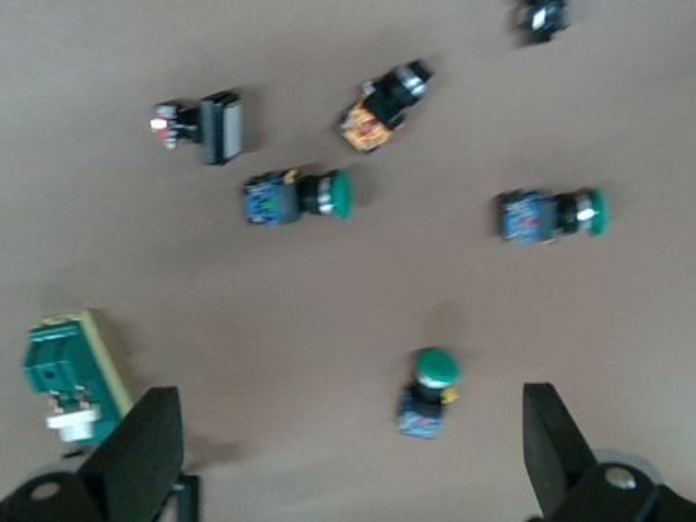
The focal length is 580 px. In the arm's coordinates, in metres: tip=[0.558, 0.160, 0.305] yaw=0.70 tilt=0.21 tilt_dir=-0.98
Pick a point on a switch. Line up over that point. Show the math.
Switch: pixel (65, 369)
Where the gripper would land: (381, 141)
Error right in the image: about -0.261 m
Error up in the image: about -0.186 m
Image right, in the arm's axes = (cos(yaw), sin(yaw)) = (cos(0.70), sin(0.70)) = (0.765, 0.644)
Image up, in the arm's axes = (-sin(yaw), cos(yaw)) = (-0.644, 0.765)
Move = error right * image right + error up * image up = -0.261 * (0.765, 0.644) + (-0.186) * (-0.644, 0.765) = (-0.080, -0.310) m
New position = tip + move = (0.558, 0.160) + (-0.080, -0.310) = (0.478, -0.150) m
Distance to move = sqrt((-0.080)^2 + (-0.310)^2) = 0.320 m
Lined up before moving (within 0.02 m)? 0.320 >= 0.02, so no
